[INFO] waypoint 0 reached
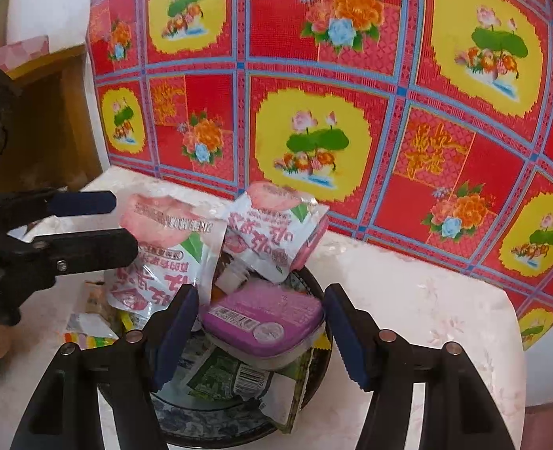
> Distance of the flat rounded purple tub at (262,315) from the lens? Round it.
11 centimetres, roughly.
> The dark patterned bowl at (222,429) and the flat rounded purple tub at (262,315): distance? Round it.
About 8 centimetres, straight-line.
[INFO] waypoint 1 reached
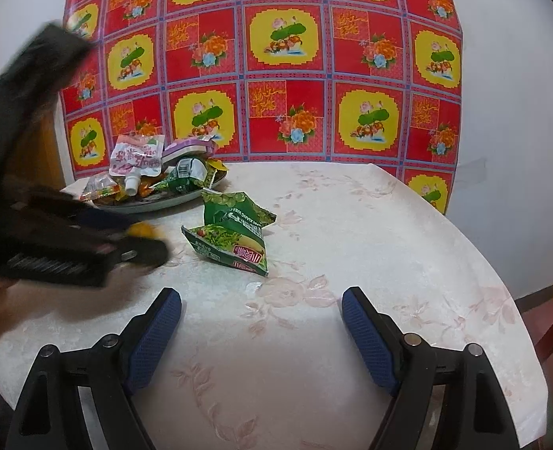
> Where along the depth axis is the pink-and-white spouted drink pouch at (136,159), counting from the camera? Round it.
The pink-and-white spouted drink pouch at (136,159) sits about 25 centimetres away.
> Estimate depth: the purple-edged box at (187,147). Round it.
Estimated at 24 centimetres.
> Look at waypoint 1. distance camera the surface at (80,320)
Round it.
The surface at (80,320) sits about 10 centimetres away.
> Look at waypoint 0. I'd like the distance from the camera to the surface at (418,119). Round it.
Around 16 centimetres.
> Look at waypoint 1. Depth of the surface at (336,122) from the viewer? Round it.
Roughly 39 centimetres.
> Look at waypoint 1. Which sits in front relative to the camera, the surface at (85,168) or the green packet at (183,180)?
The green packet at (183,180) is closer.
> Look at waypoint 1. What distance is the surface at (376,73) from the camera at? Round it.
I'd estimate 34 centimetres.
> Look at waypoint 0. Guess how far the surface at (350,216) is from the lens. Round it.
That's 25 centimetres.
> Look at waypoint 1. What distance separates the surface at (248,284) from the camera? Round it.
Looks like 14 centimetres.
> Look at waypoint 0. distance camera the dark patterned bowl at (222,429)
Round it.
That's 10 centimetres.
